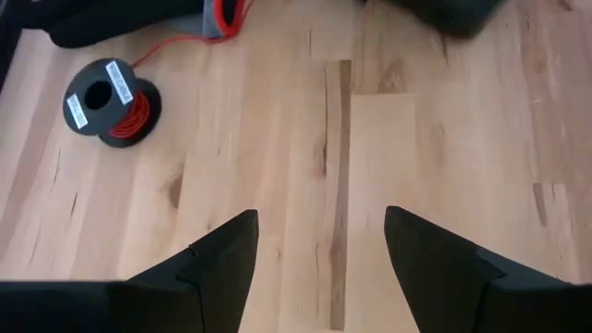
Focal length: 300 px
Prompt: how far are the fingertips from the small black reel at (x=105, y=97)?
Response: ~228mm

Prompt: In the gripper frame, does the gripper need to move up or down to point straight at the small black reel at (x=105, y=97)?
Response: up

